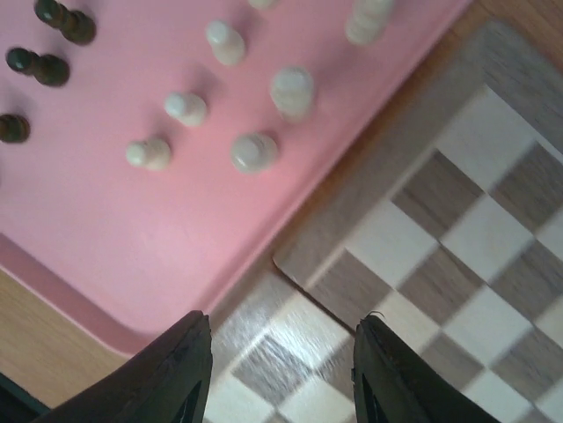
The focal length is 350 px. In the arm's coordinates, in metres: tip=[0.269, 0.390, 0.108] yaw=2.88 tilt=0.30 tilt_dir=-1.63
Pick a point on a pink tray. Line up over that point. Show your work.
Pink tray: at (126, 247)
Going straight down, the gripper lands at: (296, 260)
Gap right in the image: about -0.095 m
Gap up in the image: about -0.001 m
Image right, in the arm's axes = (cos(yaw), sin(yaw)) = (cos(2.88), sin(2.88)) = (-0.966, 0.259)
Image up, in the arm's axes = (-sin(yaw), cos(yaw)) = (-0.259, -0.966)
Move = gap right * image right + gap up * image up = -0.095 * (-0.966, 0.259) + (-0.001) * (-0.259, -0.966) = (0.092, -0.024) m
Goal = tip + move = (0.269, 0.390) + (0.092, -0.024) = (0.361, 0.366) m
Length of the move = sqrt(0.092^2 + (-0.024)^2) = 0.095 m
Lined up already (within 0.02 m)? 0.095 >= 0.02, so no
